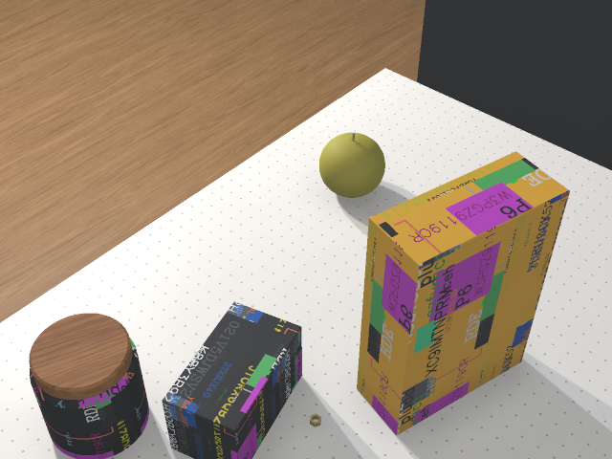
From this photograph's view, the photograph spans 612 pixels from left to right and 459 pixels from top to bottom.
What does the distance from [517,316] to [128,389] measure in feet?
1.11

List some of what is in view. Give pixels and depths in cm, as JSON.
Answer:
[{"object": "jar", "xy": [89, 385], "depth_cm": 65.6}]

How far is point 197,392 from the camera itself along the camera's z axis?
687 millimetres

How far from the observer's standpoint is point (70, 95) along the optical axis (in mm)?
2295

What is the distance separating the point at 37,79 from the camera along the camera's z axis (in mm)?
2351

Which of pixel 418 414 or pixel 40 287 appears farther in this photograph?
pixel 40 287

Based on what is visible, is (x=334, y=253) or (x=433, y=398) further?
(x=334, y=253)

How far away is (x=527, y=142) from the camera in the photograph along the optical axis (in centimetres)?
105.5

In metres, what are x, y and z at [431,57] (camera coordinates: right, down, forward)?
(0.188, -0.256, 1.251)

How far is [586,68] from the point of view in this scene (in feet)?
3.55

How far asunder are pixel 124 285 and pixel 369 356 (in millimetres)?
290

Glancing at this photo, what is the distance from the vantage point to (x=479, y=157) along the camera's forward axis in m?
1.03

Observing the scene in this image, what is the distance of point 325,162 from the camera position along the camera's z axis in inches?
37.09

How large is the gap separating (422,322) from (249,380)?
6.12 inches

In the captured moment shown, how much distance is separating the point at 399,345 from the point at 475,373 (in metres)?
0.12

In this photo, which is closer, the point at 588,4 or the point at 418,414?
the point at 418,414

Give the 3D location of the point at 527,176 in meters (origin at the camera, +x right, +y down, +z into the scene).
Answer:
(0.176, -0.042, 0.665)

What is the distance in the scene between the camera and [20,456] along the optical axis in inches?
28.54
